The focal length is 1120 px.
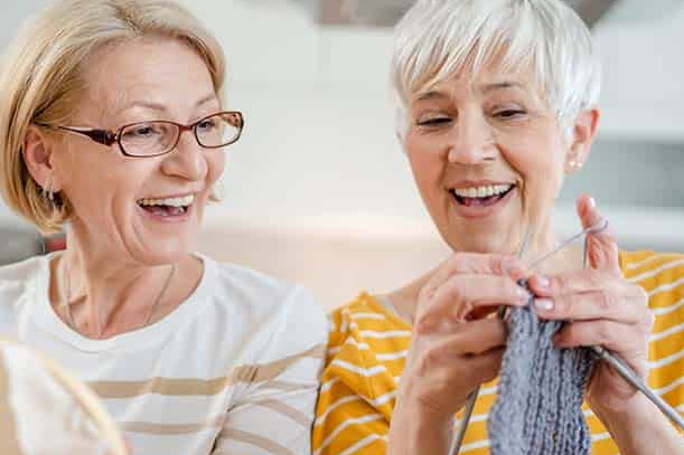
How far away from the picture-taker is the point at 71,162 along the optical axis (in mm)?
1037

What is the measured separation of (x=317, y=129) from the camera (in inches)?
135

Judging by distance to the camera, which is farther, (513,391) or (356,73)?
(356,73)

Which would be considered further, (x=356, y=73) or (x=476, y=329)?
(x=356, y=73)

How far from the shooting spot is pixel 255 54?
346cm

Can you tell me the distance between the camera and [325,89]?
346 centimetres

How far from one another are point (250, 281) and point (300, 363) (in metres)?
0.12

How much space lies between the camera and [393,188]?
3.44m

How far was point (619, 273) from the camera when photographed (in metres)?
0.78

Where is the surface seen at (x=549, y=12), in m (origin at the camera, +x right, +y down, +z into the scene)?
(0.20, -0.21, 1.11)

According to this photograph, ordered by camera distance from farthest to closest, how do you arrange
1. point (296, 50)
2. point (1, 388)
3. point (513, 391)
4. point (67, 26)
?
point (296, 50) > point (67, 26) > point (513, 391) > point (1, 388)

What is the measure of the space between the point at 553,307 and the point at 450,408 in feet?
0.43

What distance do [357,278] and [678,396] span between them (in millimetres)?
2511

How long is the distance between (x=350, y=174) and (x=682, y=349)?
2.38 metres

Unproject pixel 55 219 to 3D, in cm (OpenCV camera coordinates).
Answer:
(-29, -1, 111)

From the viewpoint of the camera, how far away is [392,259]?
355 cm

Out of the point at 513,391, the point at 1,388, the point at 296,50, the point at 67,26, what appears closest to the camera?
the point at 1,388

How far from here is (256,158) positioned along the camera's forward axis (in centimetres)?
341

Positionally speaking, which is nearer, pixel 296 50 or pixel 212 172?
pixel 212 172

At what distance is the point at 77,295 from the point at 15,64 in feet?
0.78

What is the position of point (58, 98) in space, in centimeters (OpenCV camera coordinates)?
(-27, -12, 103)

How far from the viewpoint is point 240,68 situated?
345 cm

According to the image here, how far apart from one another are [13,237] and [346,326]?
224 centimetres
